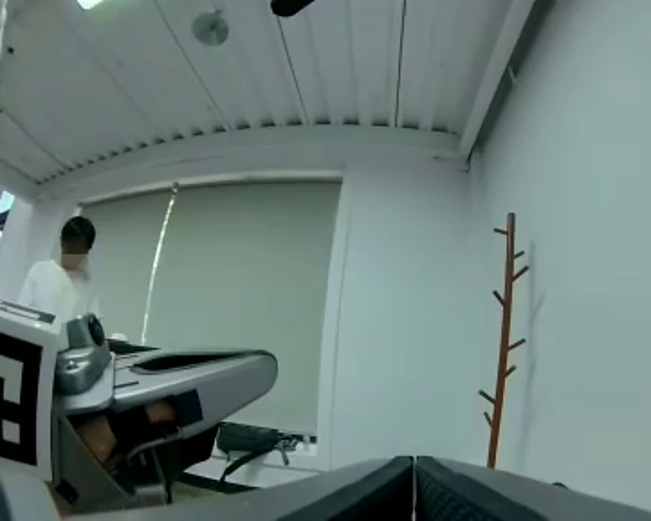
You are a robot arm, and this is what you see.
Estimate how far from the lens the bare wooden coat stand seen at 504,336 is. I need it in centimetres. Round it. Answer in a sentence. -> The bare wooden coat stand seen at 504,336 is at a depth of 90 cm.
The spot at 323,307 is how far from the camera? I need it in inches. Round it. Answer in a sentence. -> The camera is separated from the spot at 323,307 by 86 in.
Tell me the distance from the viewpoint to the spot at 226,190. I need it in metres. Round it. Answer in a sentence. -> The spot at 226,190 appears at a camera distance of 2.88 m.
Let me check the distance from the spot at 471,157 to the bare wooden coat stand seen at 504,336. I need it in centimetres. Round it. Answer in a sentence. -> As the crow flies, the spot at 471,157 to the bare wooden coat stand seen at 504,336 is 188 cm.
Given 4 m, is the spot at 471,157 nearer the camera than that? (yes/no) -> Yes.
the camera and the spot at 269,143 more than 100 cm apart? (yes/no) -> Yes.
